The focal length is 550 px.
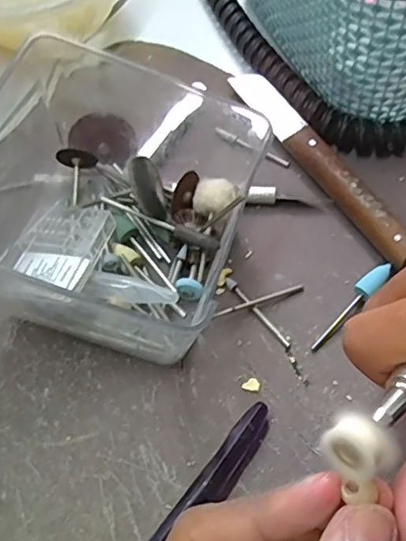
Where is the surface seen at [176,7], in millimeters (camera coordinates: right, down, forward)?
(-14, -157, 359)

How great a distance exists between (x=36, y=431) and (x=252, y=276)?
11.2 centimetres

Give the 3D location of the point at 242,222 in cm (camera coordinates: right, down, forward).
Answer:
(1.9, -2.2, 26.5)

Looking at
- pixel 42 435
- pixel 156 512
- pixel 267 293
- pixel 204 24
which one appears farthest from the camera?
pixel 204 24

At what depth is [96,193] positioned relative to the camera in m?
0.257

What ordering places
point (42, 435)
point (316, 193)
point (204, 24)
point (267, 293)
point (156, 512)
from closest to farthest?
point (156, 512)
point (42, 435)
point (267, 293)
point (316, 193)
point (204, 24)

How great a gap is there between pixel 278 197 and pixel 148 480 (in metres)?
0.141

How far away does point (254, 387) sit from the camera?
221 millimetres

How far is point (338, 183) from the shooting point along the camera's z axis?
25.6cm

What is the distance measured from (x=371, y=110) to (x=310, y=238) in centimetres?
7.1

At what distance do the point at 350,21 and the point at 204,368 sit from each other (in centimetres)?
15.6

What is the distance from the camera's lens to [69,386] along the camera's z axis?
229mm

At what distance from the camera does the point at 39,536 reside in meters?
0.198

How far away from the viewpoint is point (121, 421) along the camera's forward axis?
0.219m

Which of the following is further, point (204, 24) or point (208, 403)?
point (204, 24)

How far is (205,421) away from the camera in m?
0.215

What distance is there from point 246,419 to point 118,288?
74mm

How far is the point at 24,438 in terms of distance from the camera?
219 mm

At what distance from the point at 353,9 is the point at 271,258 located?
0.348 ft

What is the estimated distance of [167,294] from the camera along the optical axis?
0.740 ft

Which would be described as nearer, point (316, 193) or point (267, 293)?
point (267, 293)

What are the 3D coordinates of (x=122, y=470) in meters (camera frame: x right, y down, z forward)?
(-0.031, 0.078, 0.208)

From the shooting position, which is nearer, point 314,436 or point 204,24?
point 314,436
